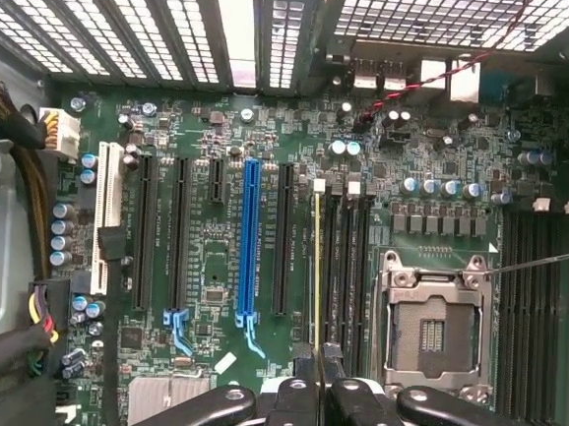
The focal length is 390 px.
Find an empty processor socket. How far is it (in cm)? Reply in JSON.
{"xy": [431, 333], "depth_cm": 24.0}
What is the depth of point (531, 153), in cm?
24.1
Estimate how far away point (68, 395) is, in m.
0.222
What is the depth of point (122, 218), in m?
0.230
